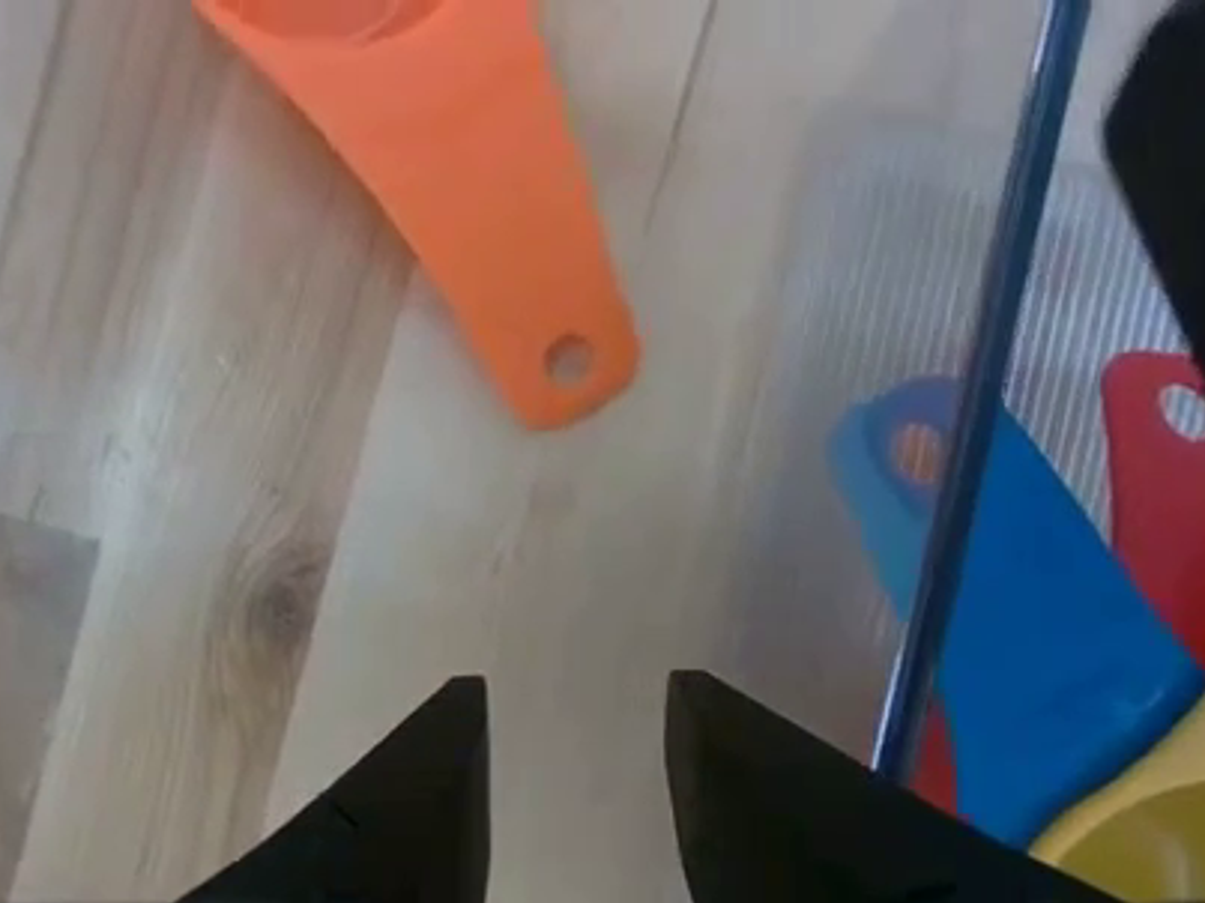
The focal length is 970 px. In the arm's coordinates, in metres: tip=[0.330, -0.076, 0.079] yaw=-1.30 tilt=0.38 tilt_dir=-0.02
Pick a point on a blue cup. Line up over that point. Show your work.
Blue cup: pixel (1018, 599)
Going straight down, the gripper lands at: (491, 652)
Offset right in the image ≈ 0.072 m
Offset up in the image ≈ 0.012 m
Image right, in the arm's axes = (cos(yaw), sin(yaw)) = (cos(-1.30), sin(-1.30)) = (0.267, -0.964)
Image up, in the arm's axes = (-sin(yaw), cos(yaw)) = (0.964, 0.267)
Move = offset right · image right + offset up · image up = 0.072 · (0.267, -0.964) + 0.012 · (0.964, 0.267) = (0.031, -0.066) m
Goal = tip + move = (0.330, -0.076) + (0.031, -0.066) = (0.361, -0.142) m
Distance to move = √(0.031² + (-0.066)²) = 0.073 m
Lined up already (within 0.02 m)? 0.073 ≥ 0.02, so no
